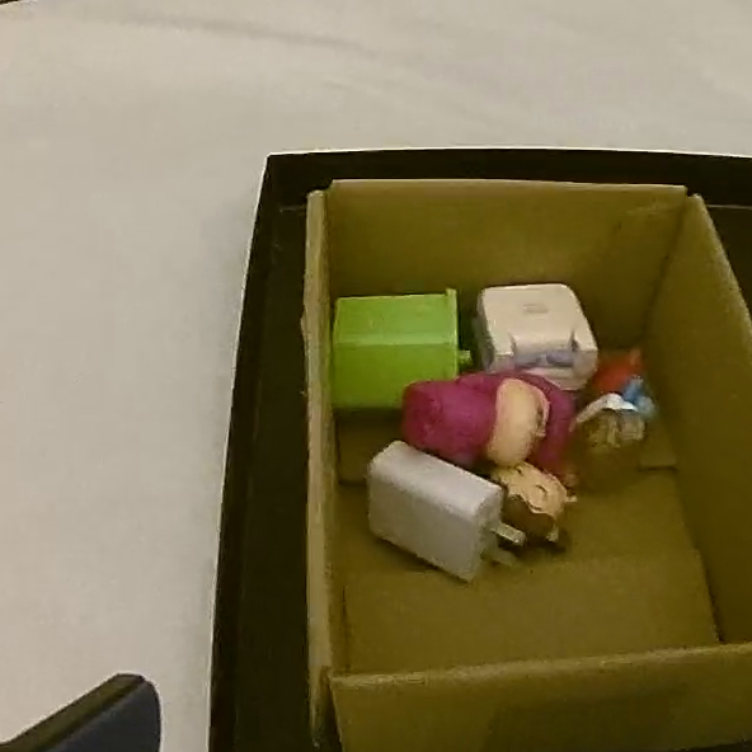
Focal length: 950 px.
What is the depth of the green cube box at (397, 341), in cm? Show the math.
Physical size ~ 4.3 cm
Opposite edges: (394, 296), (401, 398)
Size in pixels = sqrt((401 - 394)**2 + (398 - 296)**2) = 102 px
Distance from the camera = focal length * physical size / size in pixels = 950 * 4.3 / 102 = 40.0 cm
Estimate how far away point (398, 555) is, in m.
0.375
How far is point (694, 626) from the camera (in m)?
0.362
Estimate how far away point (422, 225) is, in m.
0.381
